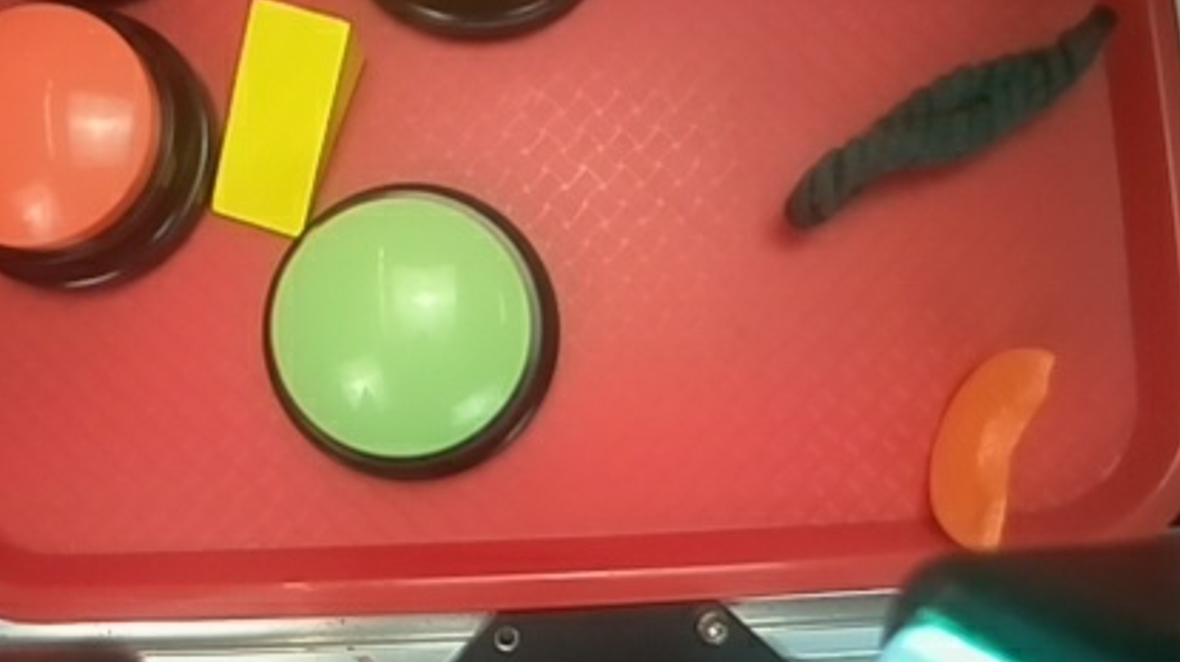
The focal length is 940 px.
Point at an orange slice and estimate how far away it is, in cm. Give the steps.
Pixel: (990, 444)
Edge pixels: (952, 538), (1011, 351)
Apparent size = √((1011 - 952)² + (538 - 351)²) = 196 px
True size ≈ 6.1 cm
Distance = focal length · true size / apparent size = 940 · 6.1 / 196 = 29.3 cm
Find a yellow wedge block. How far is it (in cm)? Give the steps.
Pixel: (288, 112)
Edge pixels: (256, 226), (310, 11)
Apparent size = √((310 - 256)² + (226 - 11)²) = 222 px
True size ≈ 6.8 cm
Distance = focal length · true size / apparent size = 940 · 6.8 / 222 = 28.8 cm
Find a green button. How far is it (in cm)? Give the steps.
Pixel: (405, 325)
Edge pixels: (410, 188), (410, 475)
Apparent size = 475 - 188 = 287 px
True size ≈ 8.1 cm
Distance = focal length · true size / apparent size = 940 · 8.1 / 287 = 26.5 cm
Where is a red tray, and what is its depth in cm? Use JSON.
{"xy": [533, 552], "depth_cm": 28.7}
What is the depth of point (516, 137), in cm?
29.9
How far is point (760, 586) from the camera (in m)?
0.279
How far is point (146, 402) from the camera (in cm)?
29.4
